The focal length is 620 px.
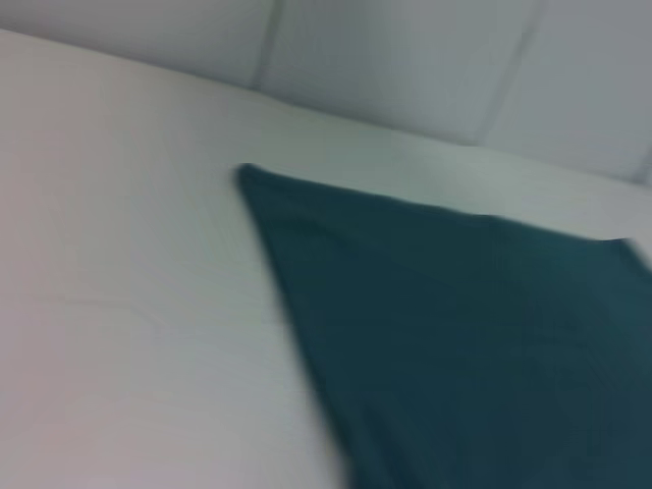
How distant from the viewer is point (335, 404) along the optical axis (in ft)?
1.212

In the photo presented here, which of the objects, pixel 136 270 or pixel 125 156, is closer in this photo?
pixel 136 270

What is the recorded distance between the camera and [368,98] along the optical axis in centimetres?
99.5

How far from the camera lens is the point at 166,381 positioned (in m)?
0.344

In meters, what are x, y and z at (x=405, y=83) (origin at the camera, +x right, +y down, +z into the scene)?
(0.139, -0.267, 1.000)

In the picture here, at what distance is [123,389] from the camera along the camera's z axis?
329 millimetres

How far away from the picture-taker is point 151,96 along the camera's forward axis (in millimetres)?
778

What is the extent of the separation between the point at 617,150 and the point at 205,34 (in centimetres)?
79.2

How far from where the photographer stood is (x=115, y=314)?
381mm

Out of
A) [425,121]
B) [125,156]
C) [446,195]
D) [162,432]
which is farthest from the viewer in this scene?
[425,121]

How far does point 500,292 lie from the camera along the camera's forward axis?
57.9 centimetres

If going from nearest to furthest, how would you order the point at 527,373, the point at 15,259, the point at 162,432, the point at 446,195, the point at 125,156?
the point at 162,432 → the point at 15,259 → the point at 527,373 → the point at 125,156 → the point at 446,195

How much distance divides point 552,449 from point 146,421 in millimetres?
251

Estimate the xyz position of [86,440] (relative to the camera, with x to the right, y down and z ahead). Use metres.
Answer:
(-0.109, 0.090, 0.294)

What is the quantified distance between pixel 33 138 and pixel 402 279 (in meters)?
0.354

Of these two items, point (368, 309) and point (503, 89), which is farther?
point (503, 89)

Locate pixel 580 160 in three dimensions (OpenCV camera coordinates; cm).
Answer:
(48.6, -16.5, 116.9)

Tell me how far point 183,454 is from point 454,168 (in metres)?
0.708

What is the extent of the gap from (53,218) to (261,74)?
55.1 cm

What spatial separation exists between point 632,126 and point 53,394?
115.2cm

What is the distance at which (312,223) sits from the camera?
58.1 centimetres

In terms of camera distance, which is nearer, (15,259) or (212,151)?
(15,259)

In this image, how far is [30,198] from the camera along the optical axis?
1.538 ft
